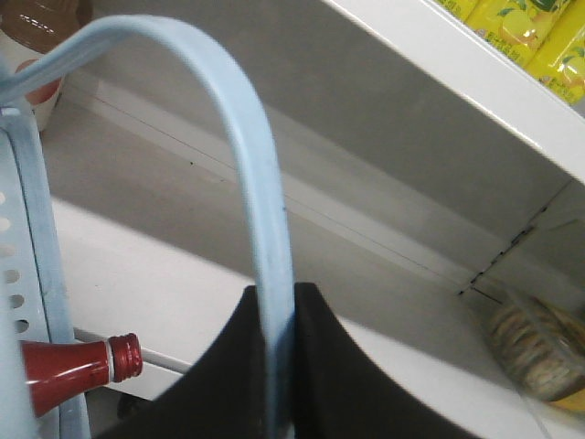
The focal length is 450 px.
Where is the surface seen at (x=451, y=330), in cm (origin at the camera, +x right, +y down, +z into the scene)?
(25.1, 19.9, 67.4)

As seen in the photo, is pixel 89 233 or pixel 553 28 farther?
pixel 89 233

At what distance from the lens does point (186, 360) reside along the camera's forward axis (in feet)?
1.19

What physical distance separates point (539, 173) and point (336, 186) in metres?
0.31

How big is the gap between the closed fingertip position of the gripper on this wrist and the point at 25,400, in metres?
0.10

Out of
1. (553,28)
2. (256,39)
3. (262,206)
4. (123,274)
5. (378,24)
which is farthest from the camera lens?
(256,39)

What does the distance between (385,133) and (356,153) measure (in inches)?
1.93

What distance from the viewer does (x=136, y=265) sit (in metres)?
0.41

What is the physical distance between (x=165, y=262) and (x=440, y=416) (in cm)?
40.1

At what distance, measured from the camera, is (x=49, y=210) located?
0.26 metres

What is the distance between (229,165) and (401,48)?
17.00 inches

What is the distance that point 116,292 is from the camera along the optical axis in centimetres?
37.8

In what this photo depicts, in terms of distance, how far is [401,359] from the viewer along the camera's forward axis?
1.766 feet

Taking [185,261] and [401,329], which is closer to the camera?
[185,261]

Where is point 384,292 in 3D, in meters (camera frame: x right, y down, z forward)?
(0.147, 0.138, 0.653)

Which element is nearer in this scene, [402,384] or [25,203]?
[25,203]

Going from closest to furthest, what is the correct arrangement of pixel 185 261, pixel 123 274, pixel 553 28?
pixel 553 28 → pixel 123 274 → pixel 185 261

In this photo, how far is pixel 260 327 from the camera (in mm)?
90

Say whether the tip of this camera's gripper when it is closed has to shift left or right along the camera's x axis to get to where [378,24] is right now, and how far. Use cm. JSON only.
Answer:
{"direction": "right", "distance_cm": 4.9}

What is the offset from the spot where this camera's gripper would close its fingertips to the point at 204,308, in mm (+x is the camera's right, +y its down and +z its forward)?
(-73, 74, 298)

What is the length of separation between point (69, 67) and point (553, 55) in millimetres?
336

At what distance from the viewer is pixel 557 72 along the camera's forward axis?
340 mm

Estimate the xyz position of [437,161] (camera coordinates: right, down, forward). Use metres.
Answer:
(0.231, -0.053, 0.674)

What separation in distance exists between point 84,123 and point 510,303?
646 millimetres

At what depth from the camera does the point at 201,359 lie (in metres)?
0.08

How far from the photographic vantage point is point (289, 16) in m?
0.56

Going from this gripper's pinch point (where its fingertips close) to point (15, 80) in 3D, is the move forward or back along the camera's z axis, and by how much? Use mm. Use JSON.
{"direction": "forward", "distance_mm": 64}
